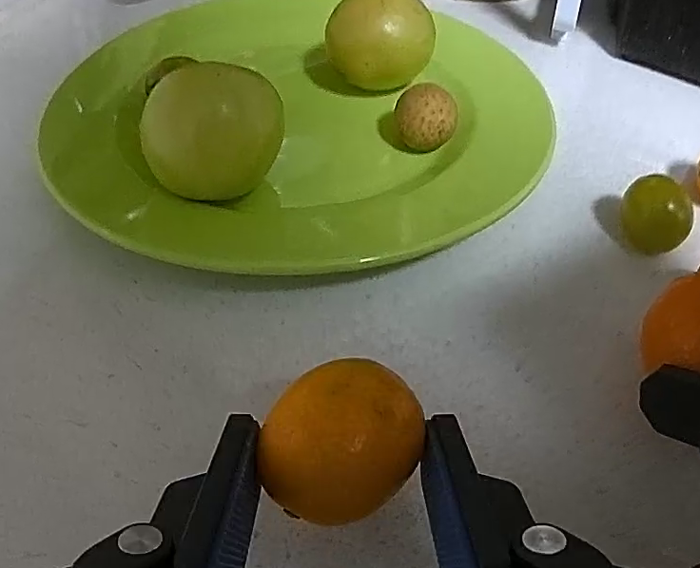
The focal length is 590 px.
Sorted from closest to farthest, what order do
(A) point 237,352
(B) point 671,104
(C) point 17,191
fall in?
(A) point 237,352 < (C) point 17,191 < (B) point 671,104

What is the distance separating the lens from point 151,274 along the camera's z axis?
190 mm

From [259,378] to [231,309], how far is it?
0.091 feet

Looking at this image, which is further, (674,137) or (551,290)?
(674,137)

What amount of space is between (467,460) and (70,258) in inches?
6.24

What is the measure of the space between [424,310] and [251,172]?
0.239 ft

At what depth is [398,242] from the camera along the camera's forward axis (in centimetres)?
17.8

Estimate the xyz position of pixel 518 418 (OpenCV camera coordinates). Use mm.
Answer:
(48, 38, 159)

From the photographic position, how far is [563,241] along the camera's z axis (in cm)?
20.9

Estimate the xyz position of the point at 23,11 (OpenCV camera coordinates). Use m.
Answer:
(-0.246, -0.206, 0.359)

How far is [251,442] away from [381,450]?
0.082 ft

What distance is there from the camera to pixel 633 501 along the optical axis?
0.14 m

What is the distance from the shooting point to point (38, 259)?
7.57 inches

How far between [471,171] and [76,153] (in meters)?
0.15

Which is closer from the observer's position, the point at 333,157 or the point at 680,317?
the point at 680,317

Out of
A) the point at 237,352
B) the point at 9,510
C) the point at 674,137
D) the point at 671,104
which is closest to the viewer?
the point at 9,510

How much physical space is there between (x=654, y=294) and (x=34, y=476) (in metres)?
0.21

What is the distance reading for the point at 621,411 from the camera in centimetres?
16.0

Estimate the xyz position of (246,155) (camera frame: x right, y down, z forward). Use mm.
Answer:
(-34, -42, 186)

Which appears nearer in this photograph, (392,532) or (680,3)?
(392,532)

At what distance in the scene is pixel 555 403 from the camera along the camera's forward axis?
0.533ft

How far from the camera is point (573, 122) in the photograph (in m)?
0.27

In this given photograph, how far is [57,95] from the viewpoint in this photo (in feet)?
0.76
